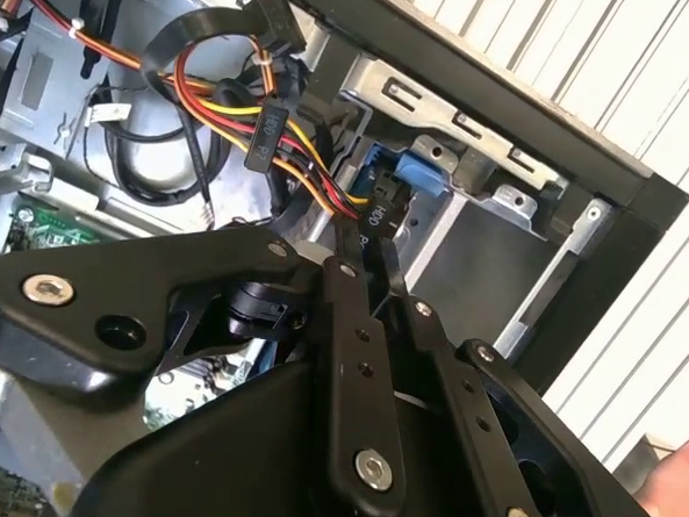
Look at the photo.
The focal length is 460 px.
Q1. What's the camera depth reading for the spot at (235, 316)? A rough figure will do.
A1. about 0.11 metres

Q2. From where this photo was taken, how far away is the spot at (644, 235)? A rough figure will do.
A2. about 0.16 metres

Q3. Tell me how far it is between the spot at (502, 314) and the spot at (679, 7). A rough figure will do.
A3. about 0.28 metres

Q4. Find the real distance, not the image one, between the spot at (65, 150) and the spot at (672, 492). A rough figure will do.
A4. about 0.75 metres

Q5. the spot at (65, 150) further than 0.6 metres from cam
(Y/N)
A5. N

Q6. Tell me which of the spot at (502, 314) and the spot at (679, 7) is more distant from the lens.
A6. the spot at (679, 7)

